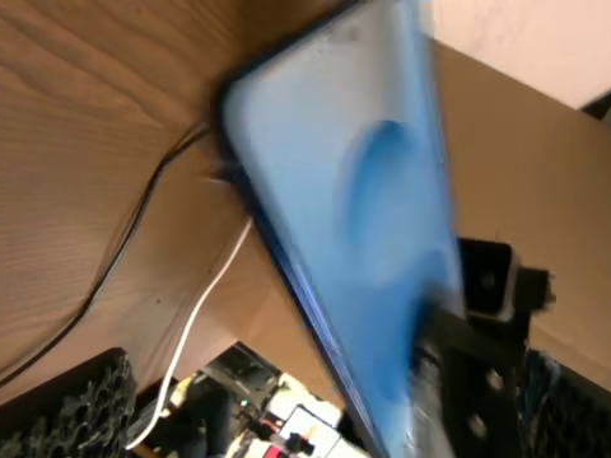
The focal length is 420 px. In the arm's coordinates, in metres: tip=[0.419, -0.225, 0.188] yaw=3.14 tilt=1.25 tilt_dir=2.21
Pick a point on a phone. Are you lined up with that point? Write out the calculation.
Phone: at (362, 180)
Spot straight below the gripper: left of the image
Error right in the image ≈ 0.044 m
Error up in the image ≈ 0.007 m
Image right, in the arm's axes = (cos(yaw), sin(yaw)) = (cos(3.14), sin(3.14)) = (-1.000, 0.002)
Image up, in the arm's axes = (-sin(yaw), cos(yaw)) = (-0.002, -1.000)
Move = error right * image right + error up * image up = 0.044 * (-1.000, 0.002) + 0.007 * (-0.002, -1.000) = (-0.044, -0.007) m
Target = tip + move = (0.419, -0.225) + (-0.044, -0.007) = (0.375, -0.232) m
Length of the move = sqrt((-0.044)^2 + (-0.007)^2) = 0.045 m
Lined up (within 0.02 m)? 0.045 >= 0.02, so no
